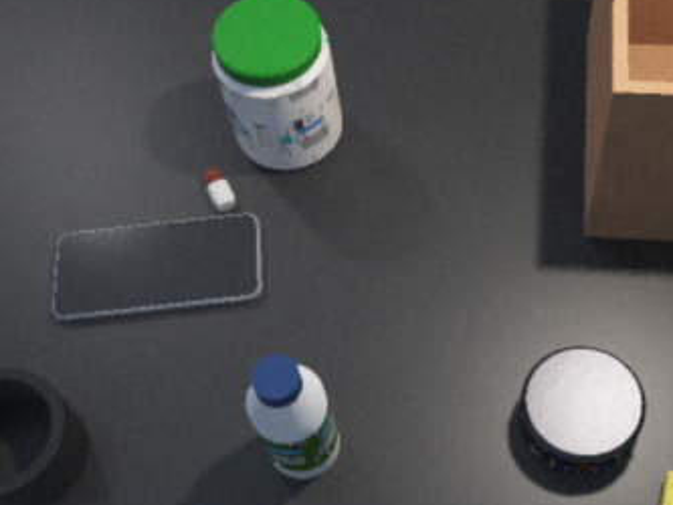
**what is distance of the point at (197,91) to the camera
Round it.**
87 cm

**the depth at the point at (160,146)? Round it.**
85 cm

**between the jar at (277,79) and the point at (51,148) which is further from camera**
The point at (51,148)

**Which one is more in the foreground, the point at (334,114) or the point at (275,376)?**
The point at (275,376)

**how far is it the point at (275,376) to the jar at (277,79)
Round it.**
24 cm

